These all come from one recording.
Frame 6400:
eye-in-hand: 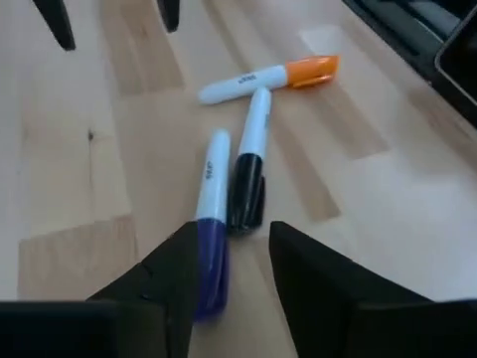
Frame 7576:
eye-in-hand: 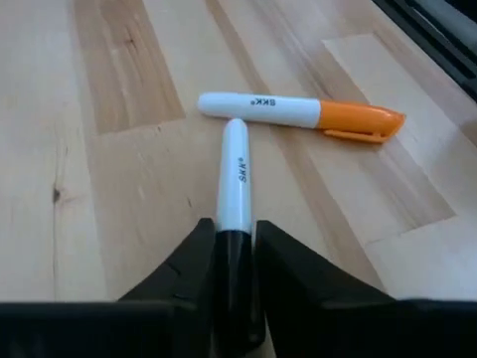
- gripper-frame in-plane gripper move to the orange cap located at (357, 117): Right: 46 millimeters / up: 37 millimeters.
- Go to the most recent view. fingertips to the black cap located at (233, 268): 21 millimeters.
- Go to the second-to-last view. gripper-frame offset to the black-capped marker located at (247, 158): Right: 7 millimeters / up: 16 millimeters / forward: 41 millimeters.
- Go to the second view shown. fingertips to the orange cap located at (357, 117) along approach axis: 26 millimeters.
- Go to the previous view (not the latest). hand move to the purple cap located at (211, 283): Left: 9 millimeters / down: 16 millimeters / back: 4 millimeters.
